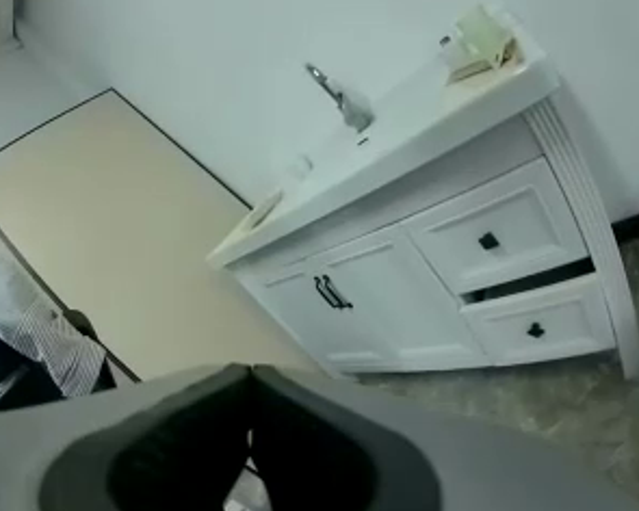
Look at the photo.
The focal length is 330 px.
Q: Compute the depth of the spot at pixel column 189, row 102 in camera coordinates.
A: 124.8 centimetres
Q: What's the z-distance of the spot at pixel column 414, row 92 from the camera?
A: 83.9 centimetres
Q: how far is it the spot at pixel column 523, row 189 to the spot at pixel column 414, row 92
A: 48.3 centimetres
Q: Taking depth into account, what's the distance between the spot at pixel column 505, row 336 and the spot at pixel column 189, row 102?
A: 140.1 centimetres
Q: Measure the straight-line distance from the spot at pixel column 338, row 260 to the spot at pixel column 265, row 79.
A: 71.3 centimetres
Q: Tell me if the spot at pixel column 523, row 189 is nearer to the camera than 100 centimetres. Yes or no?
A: yes
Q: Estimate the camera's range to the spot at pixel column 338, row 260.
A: 80.7 centimetres
